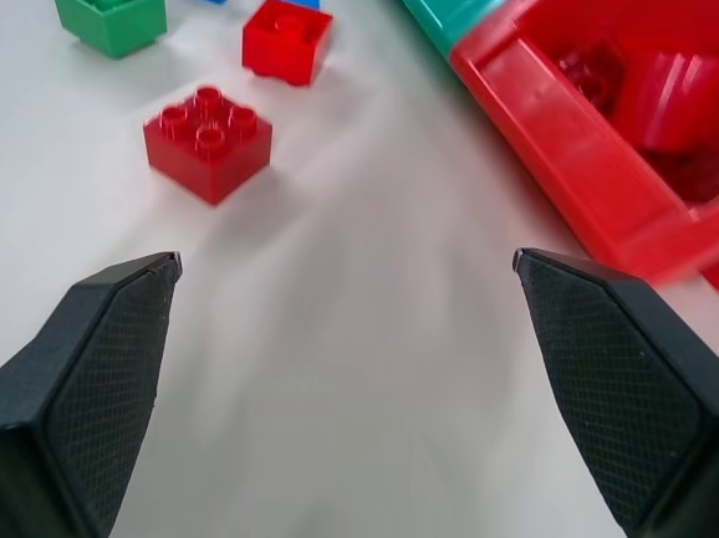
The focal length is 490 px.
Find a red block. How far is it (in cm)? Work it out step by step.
Pixel: (208, 143)
Endpoints: (163, 112), (255, 173)
Size in the image = sqrt((255 - 163)**2 + (173 - 112)**2) = 110 px
Physical size ~ 3.8 cm
Distance = focal length * physical size / size in the image = 490 * 3.8 / 110 = 16.9 cm
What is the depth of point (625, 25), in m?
0.203
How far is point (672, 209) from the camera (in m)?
0.140
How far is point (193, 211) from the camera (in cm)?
16.8
